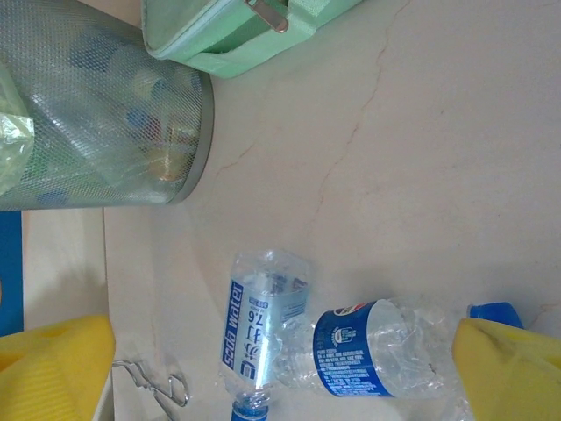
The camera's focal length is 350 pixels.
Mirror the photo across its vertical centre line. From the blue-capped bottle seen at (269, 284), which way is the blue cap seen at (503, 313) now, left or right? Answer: Left
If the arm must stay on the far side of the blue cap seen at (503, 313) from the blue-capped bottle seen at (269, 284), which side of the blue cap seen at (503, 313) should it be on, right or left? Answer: Right
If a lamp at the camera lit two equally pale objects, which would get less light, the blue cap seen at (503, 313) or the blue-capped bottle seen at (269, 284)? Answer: The blue-capped bottle
